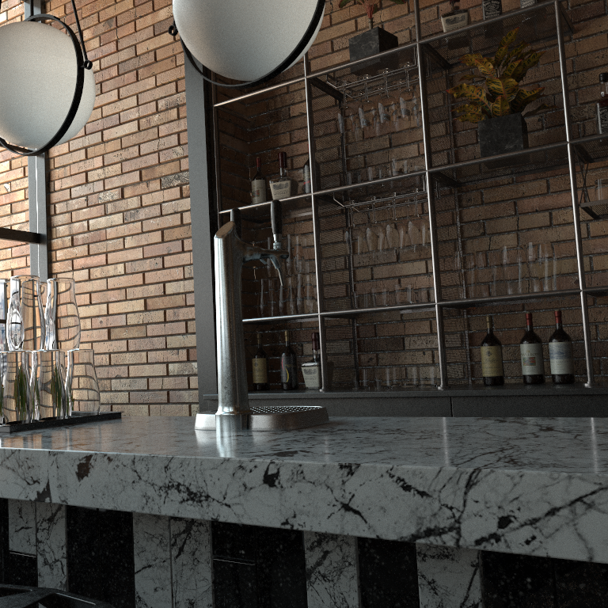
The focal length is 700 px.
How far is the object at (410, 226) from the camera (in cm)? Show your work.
Endpoints: (406, 202), (406, 246)
Actual size ≈ 21.0 cm
Size in pixels = 246 − 202 = 44 px
Depth = focal length × actual size ÷ size in pixels = 700 × 21.0 ÷ 44 = 334.1 cm
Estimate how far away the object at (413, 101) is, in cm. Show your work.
Endpoints: (408, 68), (417, 124)
Actual size ≈ 25.5 cm
Size in pixels = √((417 − 408)² + (124 − 68)²) = 57 px
Depth = focal length × actual size ÷ size in pixels = 700 × 25.5 ÷ 57 = 313.2 cm
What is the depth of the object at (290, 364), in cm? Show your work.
Endpoints: (287, 330), (290, 390)
Actual size ≈ 29.8 cm
Size in pixels = √((290 − 287)² + (390 − 330)²) = 60 px
Depth = focal length × actual size ÷ size in pixels = 700 × 29.8 ÷ 60 = 347.7 cm
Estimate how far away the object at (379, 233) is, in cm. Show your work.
Endpoints: (374, 197), (382, 251)
Actual size ≈ 25.0 cm
Size in pixels = √((382 − 374)² + (251 − 197)²) = 55 px
Depth = focal length × actual size ÷ size in pixels = 700 × 25.0 ÷ 55 = 318.2 cm
